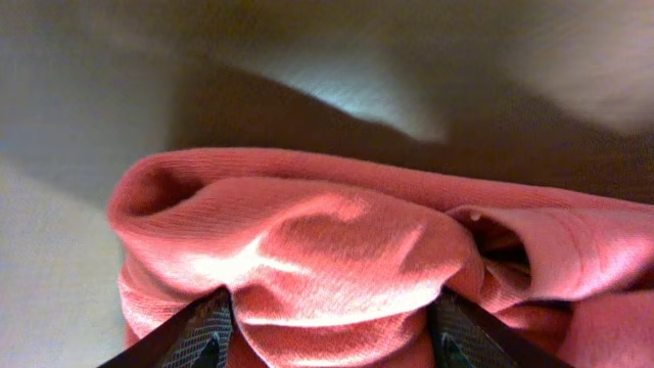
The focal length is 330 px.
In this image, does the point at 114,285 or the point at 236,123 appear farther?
the point at 114,285

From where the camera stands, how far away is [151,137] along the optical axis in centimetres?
6.9

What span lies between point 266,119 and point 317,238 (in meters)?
0.029

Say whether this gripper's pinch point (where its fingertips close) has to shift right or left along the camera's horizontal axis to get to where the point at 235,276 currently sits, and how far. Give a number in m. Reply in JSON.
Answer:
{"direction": "left", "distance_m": 0.021}

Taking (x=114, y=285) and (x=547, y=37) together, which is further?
(x=114, y=285)

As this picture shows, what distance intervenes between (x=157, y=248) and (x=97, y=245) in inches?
1.03

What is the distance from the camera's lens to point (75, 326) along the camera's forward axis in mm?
109

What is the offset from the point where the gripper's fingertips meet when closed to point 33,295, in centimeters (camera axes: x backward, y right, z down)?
(-0.1, -8.5, -0.1)

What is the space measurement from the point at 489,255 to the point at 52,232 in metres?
0.112

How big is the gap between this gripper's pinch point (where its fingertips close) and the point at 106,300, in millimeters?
69

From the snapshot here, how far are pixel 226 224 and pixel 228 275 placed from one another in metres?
0.014

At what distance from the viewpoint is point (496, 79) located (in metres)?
0.071

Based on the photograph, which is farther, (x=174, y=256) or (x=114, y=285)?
(x=114, y=285)

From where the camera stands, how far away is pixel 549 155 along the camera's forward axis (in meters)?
0.088

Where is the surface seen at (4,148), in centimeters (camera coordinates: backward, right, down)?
(-6.6, -6.5, -0.7)

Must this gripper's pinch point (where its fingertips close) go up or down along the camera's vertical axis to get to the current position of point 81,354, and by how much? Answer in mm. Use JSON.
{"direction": "down", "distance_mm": 28}

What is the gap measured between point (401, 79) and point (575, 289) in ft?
0.227

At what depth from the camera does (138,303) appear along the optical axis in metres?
0.083

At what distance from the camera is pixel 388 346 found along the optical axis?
8.4cm

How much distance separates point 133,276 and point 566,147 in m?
0.116

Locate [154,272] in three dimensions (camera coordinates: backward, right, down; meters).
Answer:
(-0.078, -0.041, 0.021)

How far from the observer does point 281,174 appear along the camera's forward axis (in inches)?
3.08

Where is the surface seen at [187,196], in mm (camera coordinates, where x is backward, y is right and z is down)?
(-80, -34, 3)

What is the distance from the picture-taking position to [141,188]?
7.5 centimetres

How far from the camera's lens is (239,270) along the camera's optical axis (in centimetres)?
7.8
